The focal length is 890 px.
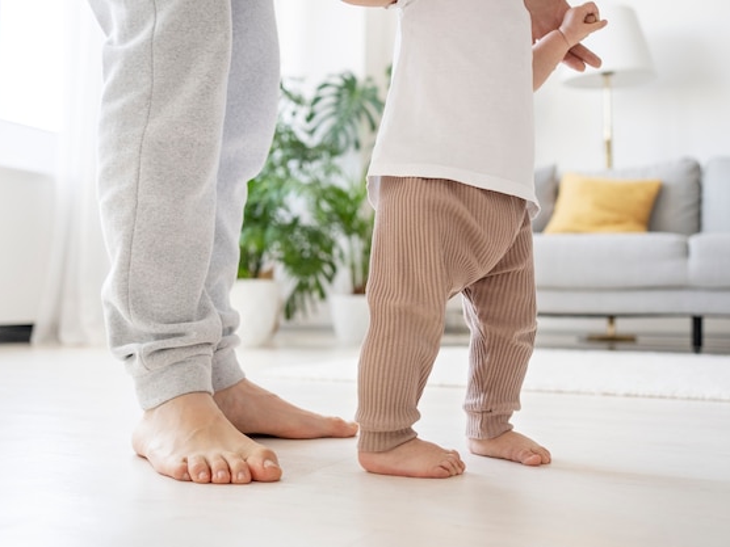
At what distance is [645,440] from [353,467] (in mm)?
494

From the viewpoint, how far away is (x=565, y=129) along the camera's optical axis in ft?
15.1

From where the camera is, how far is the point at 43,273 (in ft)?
12.2

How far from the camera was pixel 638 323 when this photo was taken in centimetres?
444

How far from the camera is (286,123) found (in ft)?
14.3

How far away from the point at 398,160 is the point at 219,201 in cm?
33

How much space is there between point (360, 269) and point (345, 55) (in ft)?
4.10

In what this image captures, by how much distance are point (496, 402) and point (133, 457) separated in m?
0.47

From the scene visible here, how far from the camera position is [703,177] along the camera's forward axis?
3997mm

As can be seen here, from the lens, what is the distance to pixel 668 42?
14.5ft

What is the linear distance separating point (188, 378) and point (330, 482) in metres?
0.24

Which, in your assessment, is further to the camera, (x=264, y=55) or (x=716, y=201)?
(x=716, y=201)

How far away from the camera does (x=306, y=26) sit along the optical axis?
484 cm

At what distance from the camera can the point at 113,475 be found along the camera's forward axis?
1001mm

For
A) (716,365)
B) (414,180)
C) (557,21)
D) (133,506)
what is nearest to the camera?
(133,506)

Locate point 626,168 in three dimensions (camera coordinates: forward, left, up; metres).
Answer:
(4.09, -1.20, 0.48)

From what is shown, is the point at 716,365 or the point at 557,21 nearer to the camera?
the point at 557,21

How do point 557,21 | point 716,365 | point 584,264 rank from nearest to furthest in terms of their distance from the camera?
point 557,21
point 716,365
point 584,264

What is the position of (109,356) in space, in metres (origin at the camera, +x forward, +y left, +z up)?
(2.95, 0.85, -0.28)

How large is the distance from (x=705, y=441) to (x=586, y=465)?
31cm

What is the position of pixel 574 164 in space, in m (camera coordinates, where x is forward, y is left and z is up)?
(4.58, -1.08, 0.56)

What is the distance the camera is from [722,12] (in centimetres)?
433

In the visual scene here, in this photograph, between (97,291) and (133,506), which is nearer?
(133,506)
